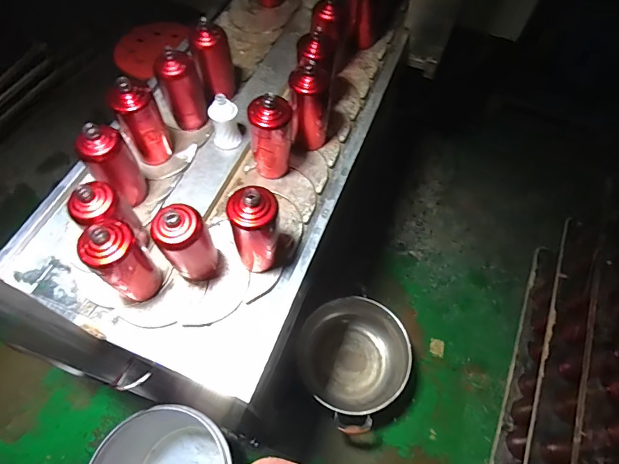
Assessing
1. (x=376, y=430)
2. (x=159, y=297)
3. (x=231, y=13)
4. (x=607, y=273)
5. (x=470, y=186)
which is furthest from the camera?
(x=470, y=186)

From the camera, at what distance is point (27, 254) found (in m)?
0.804

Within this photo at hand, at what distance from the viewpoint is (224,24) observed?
1160 mm

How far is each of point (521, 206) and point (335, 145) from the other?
3.349 feet

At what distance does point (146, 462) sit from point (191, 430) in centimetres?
14.2

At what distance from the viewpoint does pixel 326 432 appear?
130.0 cm

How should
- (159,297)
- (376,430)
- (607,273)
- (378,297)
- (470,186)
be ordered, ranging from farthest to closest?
(470,186) > (378,297) > (376,430) > (607,273) > (159,297)

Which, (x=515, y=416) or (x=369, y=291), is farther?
(x=369, y=291)

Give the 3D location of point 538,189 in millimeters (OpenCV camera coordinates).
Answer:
(868, -163, 1584)

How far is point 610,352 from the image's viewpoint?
0.932 meters

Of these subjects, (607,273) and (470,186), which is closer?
(607,273)

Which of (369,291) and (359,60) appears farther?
(369,291)

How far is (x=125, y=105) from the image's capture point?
771 millimetres

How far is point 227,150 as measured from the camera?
91.5 cm

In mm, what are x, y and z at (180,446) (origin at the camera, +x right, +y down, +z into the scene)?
(-377, 628, 1224)

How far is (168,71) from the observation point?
839 millimetres

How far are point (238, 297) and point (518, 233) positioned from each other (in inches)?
49.77

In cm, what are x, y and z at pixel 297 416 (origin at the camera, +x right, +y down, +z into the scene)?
(-3.6, 58.0, 131.0)

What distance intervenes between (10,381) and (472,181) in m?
1.802

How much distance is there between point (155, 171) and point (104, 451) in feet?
2.115

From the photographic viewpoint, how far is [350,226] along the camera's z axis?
1.667 m

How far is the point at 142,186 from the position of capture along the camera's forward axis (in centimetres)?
88.8

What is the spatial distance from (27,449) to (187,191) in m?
1.138
